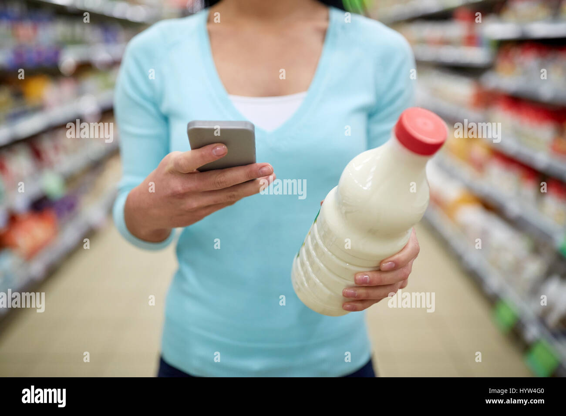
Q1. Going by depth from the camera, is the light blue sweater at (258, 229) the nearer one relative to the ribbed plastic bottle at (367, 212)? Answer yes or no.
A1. no

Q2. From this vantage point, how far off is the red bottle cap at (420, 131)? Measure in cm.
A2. It's 47.7 centimeters away.

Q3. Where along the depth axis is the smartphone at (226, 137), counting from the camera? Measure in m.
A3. Maybe 0.527 meters.

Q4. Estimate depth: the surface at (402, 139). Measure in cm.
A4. Roughly 48.2 centimeters from the viewpoint.

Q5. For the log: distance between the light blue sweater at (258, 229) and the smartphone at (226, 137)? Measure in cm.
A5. The distance is about 22.5 centimeters.

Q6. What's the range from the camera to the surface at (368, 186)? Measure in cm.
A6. Close to 51.0 centimeters.

